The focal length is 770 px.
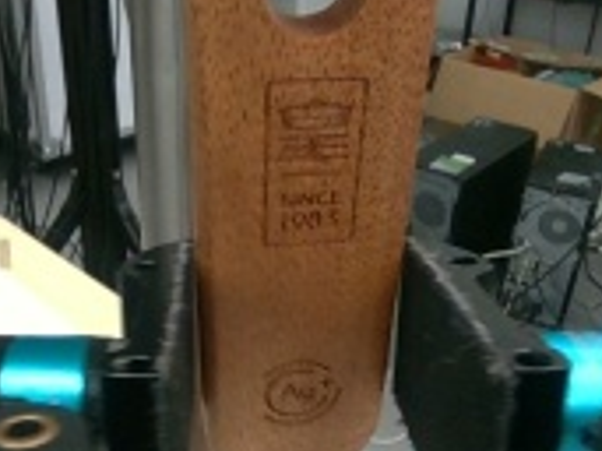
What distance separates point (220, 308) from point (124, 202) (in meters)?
1.614

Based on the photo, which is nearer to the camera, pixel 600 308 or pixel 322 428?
pixel 322 428

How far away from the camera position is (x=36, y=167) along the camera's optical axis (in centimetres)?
215.1

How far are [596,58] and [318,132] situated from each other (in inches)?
124.73

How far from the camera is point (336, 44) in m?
0.081

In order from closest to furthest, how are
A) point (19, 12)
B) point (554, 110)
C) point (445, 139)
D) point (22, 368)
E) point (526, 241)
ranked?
point (22, 368), point (19, 12), point (526, 241), point (445, 139), point (554, 110)

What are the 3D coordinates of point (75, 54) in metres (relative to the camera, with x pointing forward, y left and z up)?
(1.508, 0.450, 0.339)

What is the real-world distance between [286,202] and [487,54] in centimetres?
296.1

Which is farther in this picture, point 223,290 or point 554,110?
point 554,110

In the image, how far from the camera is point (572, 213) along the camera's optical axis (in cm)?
172.5

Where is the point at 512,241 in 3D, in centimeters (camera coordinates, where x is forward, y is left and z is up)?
(178.8, -47.0, -3.9)

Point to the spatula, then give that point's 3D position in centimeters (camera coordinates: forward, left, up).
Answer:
(301,209), at (8.8, 0.0, 0.2)

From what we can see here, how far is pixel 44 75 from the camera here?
72.74 inches

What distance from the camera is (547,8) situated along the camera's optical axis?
126.47 inches

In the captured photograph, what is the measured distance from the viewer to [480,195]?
5.841 ft

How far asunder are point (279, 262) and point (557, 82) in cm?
267.2

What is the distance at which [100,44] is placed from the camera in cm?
151.2

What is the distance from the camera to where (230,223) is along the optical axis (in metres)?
0.087
